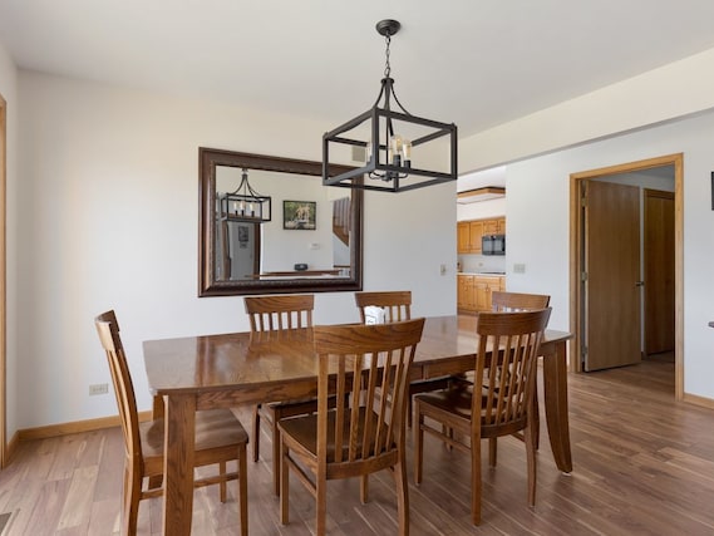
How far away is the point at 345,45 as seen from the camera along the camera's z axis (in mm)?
2507

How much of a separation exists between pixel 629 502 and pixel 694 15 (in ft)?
7.87

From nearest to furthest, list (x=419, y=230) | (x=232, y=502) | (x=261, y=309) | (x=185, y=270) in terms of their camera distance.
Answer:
(x=232, y=502)
(x=261, y=309)
(x=185, y=270)
(x=419, y=230)

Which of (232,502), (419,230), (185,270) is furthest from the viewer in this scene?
(419,230)

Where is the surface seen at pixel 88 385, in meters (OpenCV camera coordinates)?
(-1.85, 0.81, 3.02)

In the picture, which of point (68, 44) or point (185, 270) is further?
point (185, 270)

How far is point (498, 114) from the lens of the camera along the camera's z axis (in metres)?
3.66

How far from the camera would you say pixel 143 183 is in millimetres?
3183

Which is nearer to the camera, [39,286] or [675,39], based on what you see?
[675,39]

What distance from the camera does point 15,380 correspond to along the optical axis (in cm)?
279

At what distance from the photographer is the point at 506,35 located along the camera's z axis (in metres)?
2.41

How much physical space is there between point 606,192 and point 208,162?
13.3ft

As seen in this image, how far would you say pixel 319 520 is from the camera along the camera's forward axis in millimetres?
1585

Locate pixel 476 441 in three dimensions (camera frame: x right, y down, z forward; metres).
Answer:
(0.53, 0.77, 1.98)

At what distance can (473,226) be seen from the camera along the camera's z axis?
9250mm

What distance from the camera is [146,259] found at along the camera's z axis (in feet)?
10.5

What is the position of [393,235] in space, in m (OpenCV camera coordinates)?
(0.35, -0.31, 4.24)

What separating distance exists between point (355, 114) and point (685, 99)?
226 cm

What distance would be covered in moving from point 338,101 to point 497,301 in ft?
6.24

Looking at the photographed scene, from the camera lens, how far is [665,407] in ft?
11.7

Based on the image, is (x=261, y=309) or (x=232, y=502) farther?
(x=261, y=309)

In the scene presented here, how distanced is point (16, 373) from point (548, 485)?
10.7 feet

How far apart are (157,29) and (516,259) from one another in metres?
4.29
